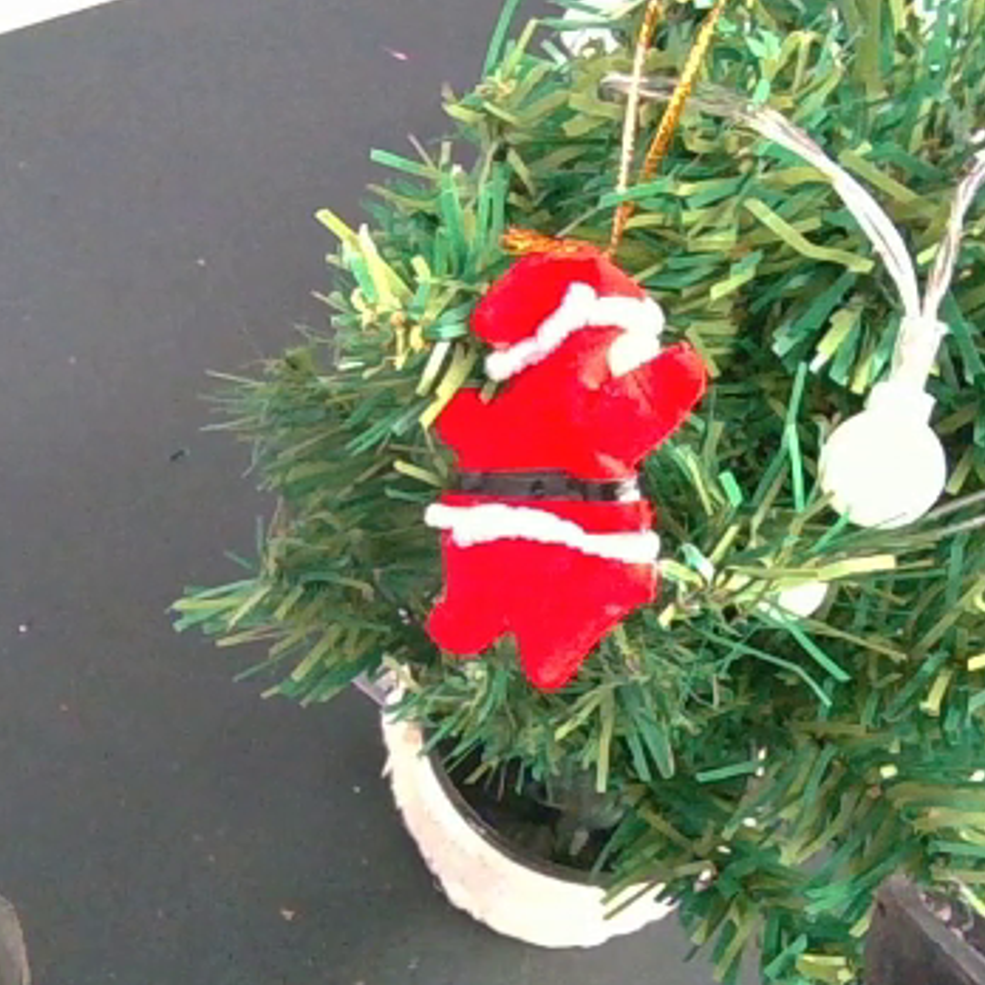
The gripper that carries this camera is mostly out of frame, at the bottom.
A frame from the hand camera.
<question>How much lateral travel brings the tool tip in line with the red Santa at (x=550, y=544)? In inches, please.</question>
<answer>About 0.5 in to the right.</answer>
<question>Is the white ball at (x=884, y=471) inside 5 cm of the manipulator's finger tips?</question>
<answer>no</answer>
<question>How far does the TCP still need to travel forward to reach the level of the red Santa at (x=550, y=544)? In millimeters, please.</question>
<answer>About 59 mm, forward only.</answer>
